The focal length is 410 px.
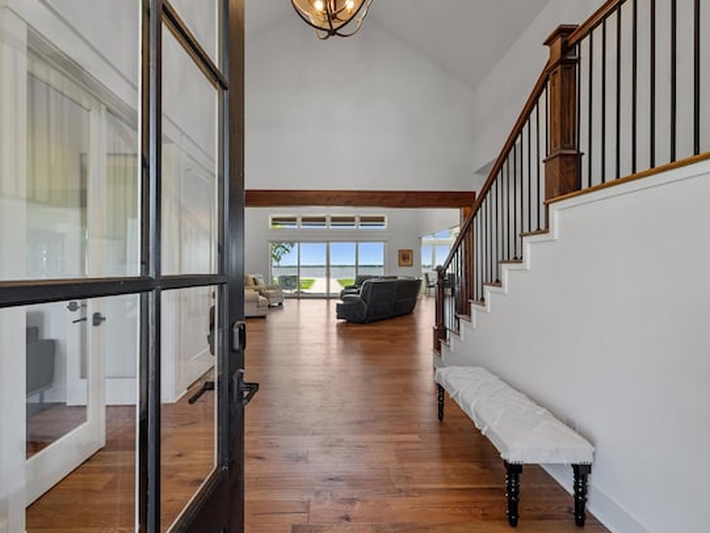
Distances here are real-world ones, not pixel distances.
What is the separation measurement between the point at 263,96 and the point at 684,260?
20.0 feet

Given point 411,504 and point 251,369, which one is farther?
point 251,369

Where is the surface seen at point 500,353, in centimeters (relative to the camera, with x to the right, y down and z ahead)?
(102, 62, 292)

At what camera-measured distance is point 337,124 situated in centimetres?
642

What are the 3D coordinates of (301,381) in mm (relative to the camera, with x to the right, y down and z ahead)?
(-545, 1150, 4045)

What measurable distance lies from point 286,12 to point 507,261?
5683 mm

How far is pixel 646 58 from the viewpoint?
307 centimetres

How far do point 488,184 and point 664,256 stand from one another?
176 cm

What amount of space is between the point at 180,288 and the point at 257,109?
6.20 m

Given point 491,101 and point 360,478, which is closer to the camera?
point 360,478

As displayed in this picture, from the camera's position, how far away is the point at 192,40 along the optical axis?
2.68ft

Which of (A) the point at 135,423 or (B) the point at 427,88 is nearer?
(A) the point at 135,423

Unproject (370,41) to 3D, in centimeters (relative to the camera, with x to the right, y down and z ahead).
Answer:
(24, -356, 645)

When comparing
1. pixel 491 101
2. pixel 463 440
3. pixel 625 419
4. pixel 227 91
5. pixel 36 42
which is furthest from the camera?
pixel 491 101

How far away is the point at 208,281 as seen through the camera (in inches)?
35.1

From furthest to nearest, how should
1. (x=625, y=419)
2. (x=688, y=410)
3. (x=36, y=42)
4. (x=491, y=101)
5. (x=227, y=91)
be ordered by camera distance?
(x=491, y=101), (x=625, y=419), (x=688, y=410), (x=227, y=91), (x=36, y=42)

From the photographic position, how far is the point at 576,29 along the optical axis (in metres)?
2.26

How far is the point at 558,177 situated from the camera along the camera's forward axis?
2.33 m

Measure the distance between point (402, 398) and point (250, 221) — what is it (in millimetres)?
10686

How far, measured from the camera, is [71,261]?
0.58m

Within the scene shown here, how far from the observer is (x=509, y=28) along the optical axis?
4.96 m

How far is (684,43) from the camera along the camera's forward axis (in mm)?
2774

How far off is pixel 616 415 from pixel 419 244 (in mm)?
12591
